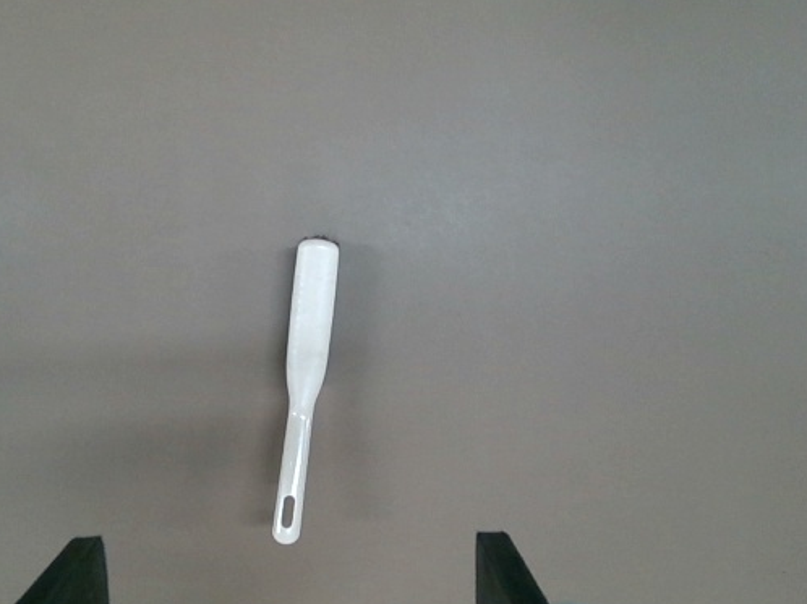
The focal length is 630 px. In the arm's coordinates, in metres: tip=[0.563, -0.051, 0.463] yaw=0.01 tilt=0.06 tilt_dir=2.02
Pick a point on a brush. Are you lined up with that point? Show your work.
Brush: pixel (305, 357)
Going straight down, the gripper lands at: (328, 350)
Error right in the image ≈ -0.021 m
Error up in the image ≈ -0.004 m
Image right, in the arm's axes = (cos(yaw), sin(yaw)) = (cos(0.01), sin(0.01)) = (1.000, 0.010)
Image up, in the arm's axes = (-sin(yaw), cos(yaw)) = (-0.010, 1.000)
Move = error right × image right + error up × image up = -0.021 × (1.000, 0.010) + (-0.004) × (-0.010, 1.000) = (-0.021, -0.004) m
New position = tip + move = (0.563, -0.051) + (-0.021, -0.004) = (0.542, -0.055) m
Length of the move = √((-0.021)² + (-0.004)²) = 0.021 m
Lined up (within 0.02 m)? 0.021 ≥ 0.02, so no
